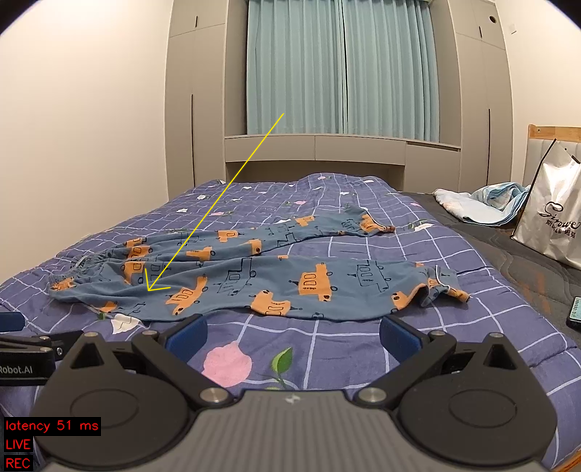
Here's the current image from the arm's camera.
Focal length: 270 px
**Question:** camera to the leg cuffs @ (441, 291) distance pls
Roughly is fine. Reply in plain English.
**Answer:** The estimated depth of the leg cuffs @ (441, 291) from the camera is 0.27 m.

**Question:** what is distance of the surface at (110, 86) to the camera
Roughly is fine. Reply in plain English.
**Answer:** The z-distance from the camera to the surface at (110, 86) is 1.19 m.

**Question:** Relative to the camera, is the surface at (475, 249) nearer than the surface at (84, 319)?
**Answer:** nope

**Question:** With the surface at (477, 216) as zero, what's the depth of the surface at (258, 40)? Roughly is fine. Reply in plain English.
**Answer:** Depth-wise, the surface at (258, 40) exceeds the surface at (477, 216) by 1.10 m.

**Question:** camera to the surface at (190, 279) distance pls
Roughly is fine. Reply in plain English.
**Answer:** The estimated depth of the surface at (190, 279) from the camera is 0.38 m.

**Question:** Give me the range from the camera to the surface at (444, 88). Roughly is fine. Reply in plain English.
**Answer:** The z-distance from the camera to the surface at (444, 88) is 1.76 m.

